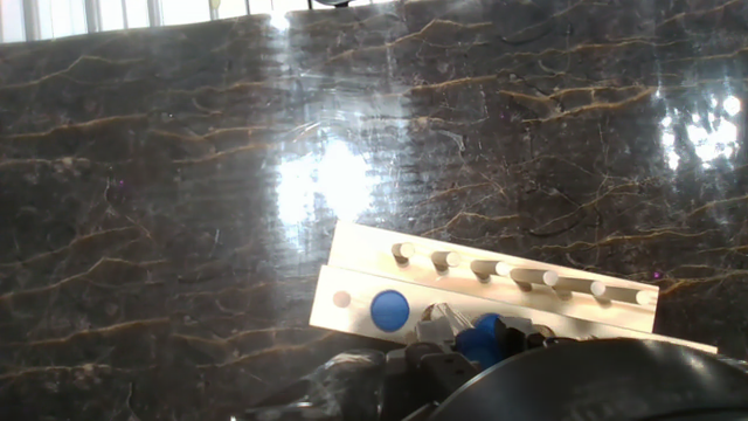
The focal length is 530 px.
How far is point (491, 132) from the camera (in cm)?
39.6
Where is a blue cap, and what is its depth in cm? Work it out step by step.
Position in the image: (390, 309)
Edge pixels: (389, 290), (389, 331)
Apparent size = 331 - 290 = 41 px
Real size ~ 2.1 cm
Distance = focal length * real size / apparent size = 530 * 2.1 / 41 = 27.1 cm
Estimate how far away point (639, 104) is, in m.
0.404
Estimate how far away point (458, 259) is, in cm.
36.7
